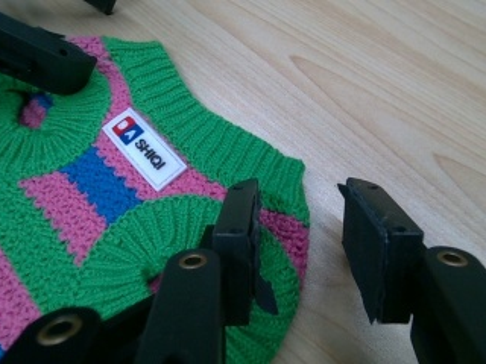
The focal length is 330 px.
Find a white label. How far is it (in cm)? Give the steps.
Position in the image: (142, 152)
Opposite edges: (129, 162), (158, 135)
Size in pixels = sqrt((158 - 129)^2 + (162 - 135)^2) = 40 px
Actual size: about 1.5 cm
Depth = focal length * actual size / size in pixels = 330 * 1.5 / 40 = 12.4 cm
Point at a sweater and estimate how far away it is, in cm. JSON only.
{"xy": [67, 188], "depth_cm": 12.0}
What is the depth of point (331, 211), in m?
0.120
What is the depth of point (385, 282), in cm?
6.9
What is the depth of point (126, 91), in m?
0.138
